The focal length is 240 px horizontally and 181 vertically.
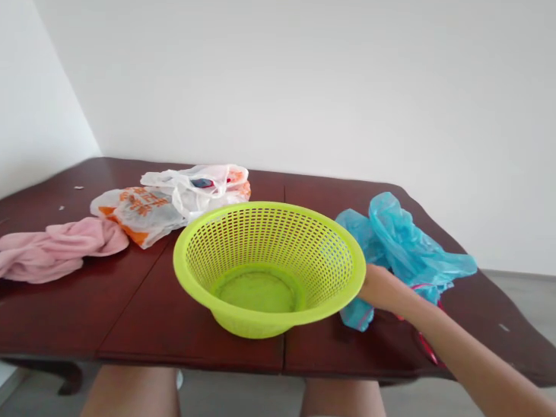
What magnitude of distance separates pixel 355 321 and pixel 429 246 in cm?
34.8

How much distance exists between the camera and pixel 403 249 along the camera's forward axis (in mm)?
599

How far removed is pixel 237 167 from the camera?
2.079ft

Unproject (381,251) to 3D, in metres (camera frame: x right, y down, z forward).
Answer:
(0.271, 0.151, 0.637)

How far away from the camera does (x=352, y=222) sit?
2.303 ft

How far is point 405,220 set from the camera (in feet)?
2.27

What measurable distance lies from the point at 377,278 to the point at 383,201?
0.34 m

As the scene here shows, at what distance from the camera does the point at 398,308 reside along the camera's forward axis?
0.40 meters

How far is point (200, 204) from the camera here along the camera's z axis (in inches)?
22.66

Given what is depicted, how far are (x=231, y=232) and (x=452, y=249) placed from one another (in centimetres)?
69.9

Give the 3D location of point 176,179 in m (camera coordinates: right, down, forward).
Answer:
(-0.250, -0.095, 0.572)

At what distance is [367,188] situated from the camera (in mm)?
1088

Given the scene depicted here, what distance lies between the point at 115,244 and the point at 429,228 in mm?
882

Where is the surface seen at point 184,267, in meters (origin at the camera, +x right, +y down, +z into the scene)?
(-0.110, 0.092, 0.281)

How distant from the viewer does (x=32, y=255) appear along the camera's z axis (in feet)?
1.40

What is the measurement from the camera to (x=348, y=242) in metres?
0.37

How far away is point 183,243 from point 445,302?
0.59m
